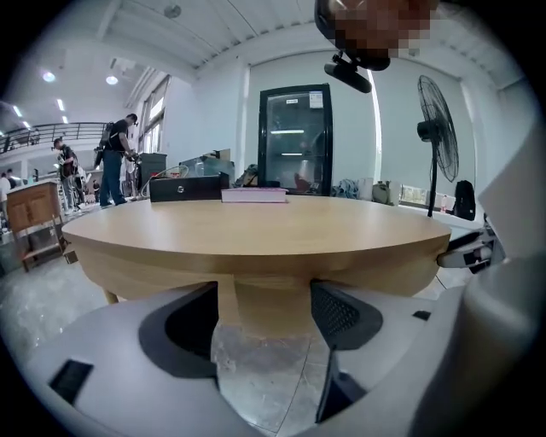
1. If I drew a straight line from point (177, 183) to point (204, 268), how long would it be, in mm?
The direct distance between point (177, 183) and point (204, 268) works out to 367 mm.
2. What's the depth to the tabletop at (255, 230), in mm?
Relative to the camera, the tabletop at (255, 230) sits at a depth of 121 mm.
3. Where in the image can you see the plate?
There isn't a plate in this view.
